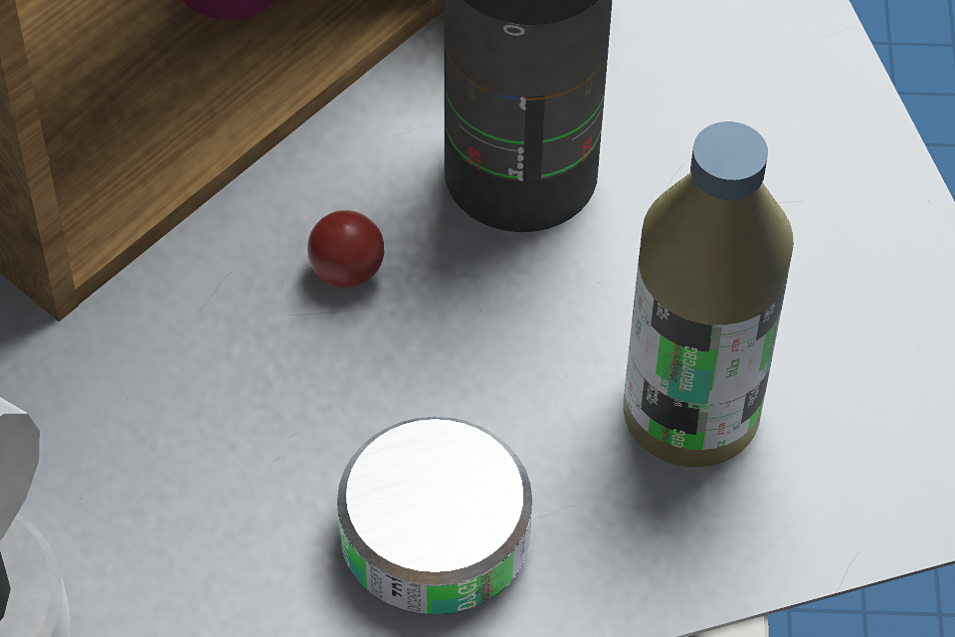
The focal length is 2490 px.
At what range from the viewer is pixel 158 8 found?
4.165 ft

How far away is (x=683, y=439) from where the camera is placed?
1112 millimetres

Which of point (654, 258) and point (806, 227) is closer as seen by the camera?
point (654, 258)

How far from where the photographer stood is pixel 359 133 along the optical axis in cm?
124.0

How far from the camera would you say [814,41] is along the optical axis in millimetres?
1278

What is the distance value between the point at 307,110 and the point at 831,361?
28.9 centimetres

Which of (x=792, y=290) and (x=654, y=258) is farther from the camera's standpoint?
(x=792, y=290)

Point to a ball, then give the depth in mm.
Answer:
(345, 248), 1158 mm

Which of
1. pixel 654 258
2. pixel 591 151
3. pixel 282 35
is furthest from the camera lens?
pixel 282 35

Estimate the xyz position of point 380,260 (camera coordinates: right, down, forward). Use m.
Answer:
(-0.046, -0.027, 1.171)

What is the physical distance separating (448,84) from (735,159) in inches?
8.13

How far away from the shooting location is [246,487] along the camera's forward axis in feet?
3.679

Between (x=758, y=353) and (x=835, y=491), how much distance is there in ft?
0.304

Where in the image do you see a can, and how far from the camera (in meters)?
(435, 515), 1.074 meters

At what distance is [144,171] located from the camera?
47.58 inches

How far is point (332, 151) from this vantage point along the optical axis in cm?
123.3

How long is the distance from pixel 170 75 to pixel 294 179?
0.086m

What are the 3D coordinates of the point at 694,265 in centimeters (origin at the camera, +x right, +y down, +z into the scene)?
(8.9, -2.2, 101.7)

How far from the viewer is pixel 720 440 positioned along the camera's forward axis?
3.656ft
